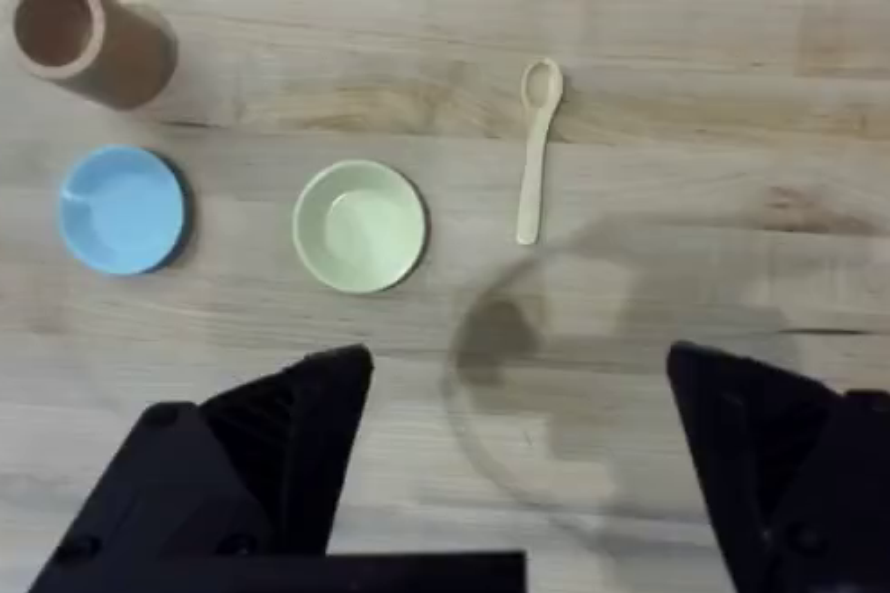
[request] For a two-finger grasp, how wide is the green plate?
[reply] approximately 8.0 cm
